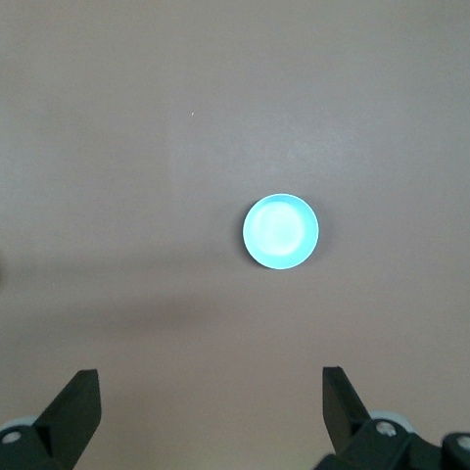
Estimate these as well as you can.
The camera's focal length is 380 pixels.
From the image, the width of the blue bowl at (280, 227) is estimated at 4.8 in.
